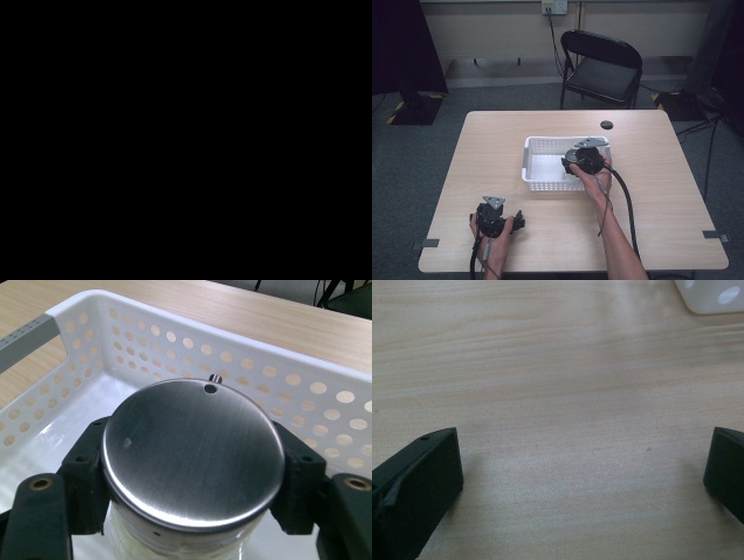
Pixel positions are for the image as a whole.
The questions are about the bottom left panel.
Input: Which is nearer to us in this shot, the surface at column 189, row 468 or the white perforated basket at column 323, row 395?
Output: surface at column 189, row 468
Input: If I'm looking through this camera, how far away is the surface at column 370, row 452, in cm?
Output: 16.7
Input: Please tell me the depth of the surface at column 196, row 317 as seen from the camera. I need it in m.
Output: 0.313
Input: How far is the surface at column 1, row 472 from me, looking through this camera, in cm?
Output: 17.4
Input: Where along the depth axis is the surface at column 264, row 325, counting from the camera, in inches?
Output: 12.0
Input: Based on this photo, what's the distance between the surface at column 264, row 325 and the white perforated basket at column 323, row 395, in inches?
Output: 6.9
